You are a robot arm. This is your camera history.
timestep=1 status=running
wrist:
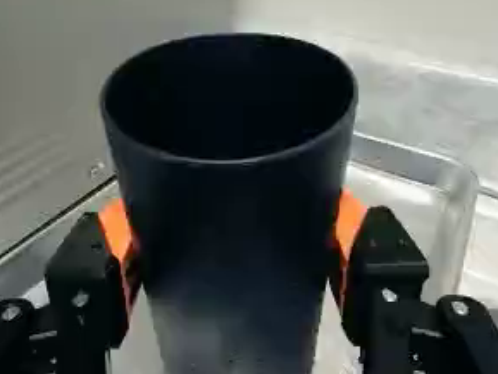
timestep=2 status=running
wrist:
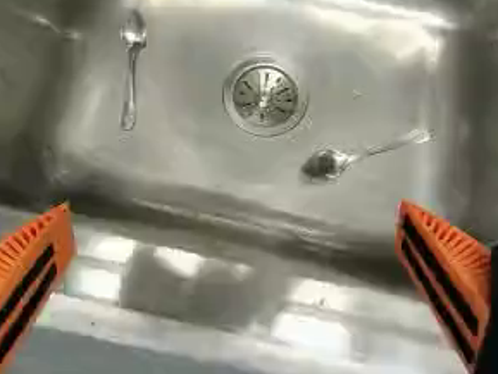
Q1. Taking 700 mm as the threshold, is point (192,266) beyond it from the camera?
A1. no

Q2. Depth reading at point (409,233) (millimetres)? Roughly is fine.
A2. 180 mm

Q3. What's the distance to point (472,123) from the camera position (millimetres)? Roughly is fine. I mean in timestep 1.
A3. 350 mm

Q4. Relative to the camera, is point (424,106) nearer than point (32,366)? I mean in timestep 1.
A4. no

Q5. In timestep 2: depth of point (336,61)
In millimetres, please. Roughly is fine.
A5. 493 mm

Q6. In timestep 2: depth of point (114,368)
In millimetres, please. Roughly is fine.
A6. 1137 mm

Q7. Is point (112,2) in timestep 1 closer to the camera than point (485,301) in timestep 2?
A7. no

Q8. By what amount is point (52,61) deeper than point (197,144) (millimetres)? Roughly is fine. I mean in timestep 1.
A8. 56 mm

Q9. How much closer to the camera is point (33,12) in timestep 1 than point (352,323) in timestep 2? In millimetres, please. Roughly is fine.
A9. 97 mm

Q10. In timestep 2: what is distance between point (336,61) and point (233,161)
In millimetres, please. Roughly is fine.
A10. 194 mm

